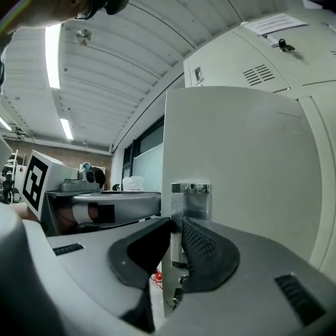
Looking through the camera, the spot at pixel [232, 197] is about 10 cm away.
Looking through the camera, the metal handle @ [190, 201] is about 11 cm away.
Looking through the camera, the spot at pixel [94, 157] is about 358 cm away.
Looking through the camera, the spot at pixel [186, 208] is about 11 cm away.
